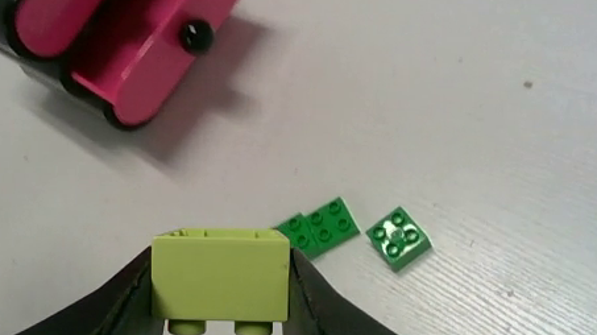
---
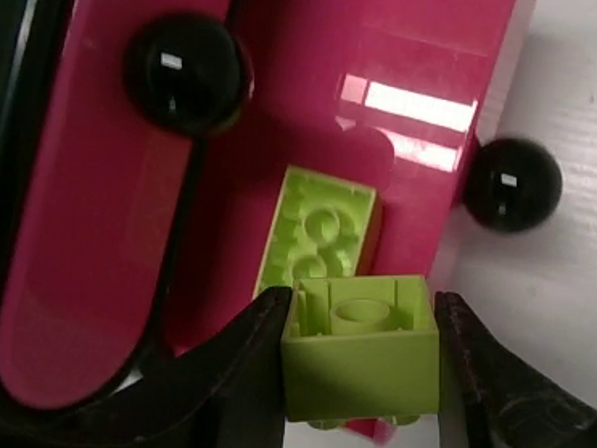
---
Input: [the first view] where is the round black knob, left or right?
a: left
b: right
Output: a: left
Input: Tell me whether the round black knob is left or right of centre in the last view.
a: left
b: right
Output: b: right
